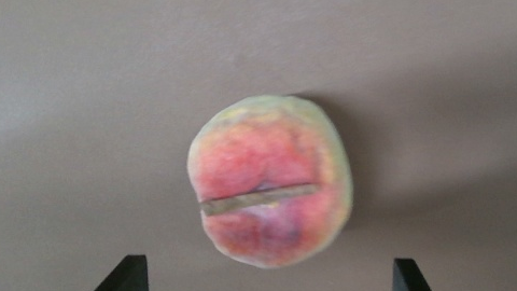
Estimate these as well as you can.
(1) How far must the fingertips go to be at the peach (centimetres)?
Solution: approximately 3.6 cm
